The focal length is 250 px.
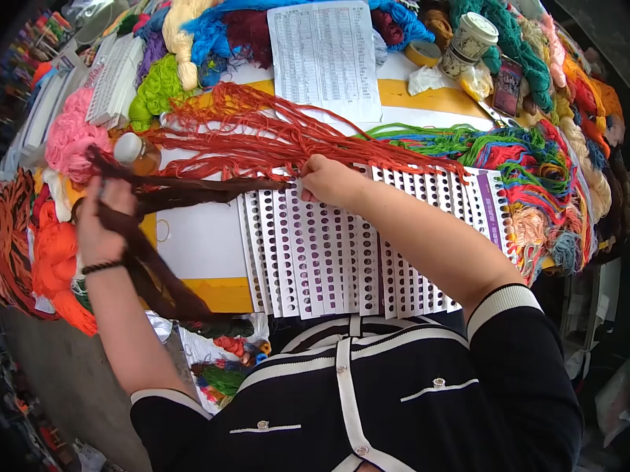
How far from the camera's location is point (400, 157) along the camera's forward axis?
0.390 meters

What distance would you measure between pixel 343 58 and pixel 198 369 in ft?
4.516

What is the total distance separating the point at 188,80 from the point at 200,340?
1.087m

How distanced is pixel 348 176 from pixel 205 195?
27.5cm

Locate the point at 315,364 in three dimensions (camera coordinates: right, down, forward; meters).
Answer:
(0.000, 0.154, 0.263)

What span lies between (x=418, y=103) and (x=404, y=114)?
5.9 centimetres

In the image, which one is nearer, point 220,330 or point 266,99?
point 266,99

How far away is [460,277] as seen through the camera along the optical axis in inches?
9.50

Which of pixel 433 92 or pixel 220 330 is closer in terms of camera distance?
pixel 433 92

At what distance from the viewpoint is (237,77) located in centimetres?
44.5

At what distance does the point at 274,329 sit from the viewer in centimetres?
50.5

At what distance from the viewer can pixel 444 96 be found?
427 millimetres

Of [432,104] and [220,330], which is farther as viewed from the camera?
[220,330]

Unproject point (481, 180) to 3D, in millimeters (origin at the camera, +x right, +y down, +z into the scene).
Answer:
(293, -99, 350)

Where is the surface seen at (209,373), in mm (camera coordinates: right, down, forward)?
(-523, 673, 978)

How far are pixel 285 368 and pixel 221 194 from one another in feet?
1.014

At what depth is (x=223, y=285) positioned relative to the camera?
41.2 cm

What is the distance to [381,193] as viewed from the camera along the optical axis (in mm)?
279

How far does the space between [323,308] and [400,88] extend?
0.468m

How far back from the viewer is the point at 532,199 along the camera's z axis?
0.344 metres

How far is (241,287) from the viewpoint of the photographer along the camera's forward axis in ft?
1.351
